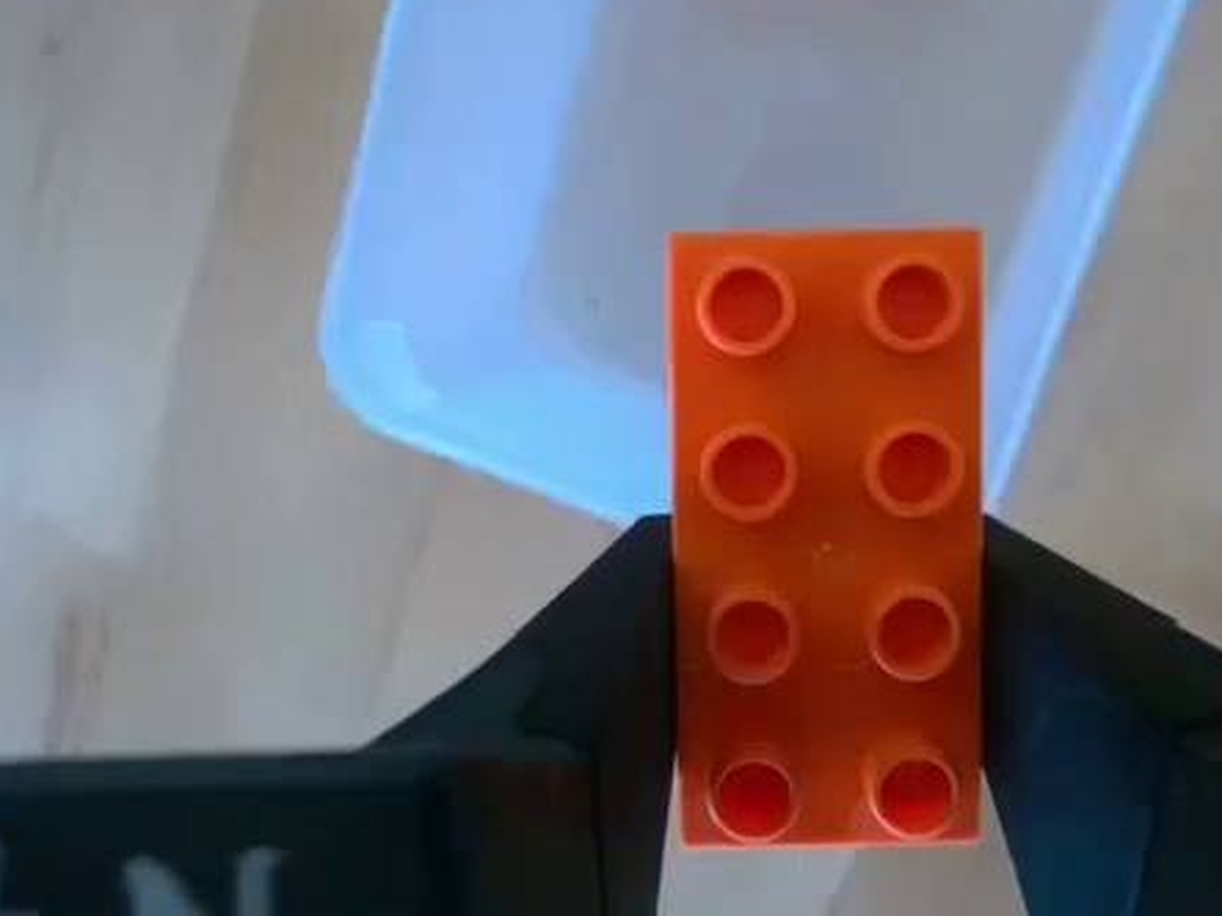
I'm curious how wide the orange block at (823, 321) is.
~3.1 centimeters
Looking at this picture, how long is the orange block at (823, 321)?
~6.2 centimeters
What's the distance to the orange block at (823, 321) from the camera position?
~9.0 centimeters
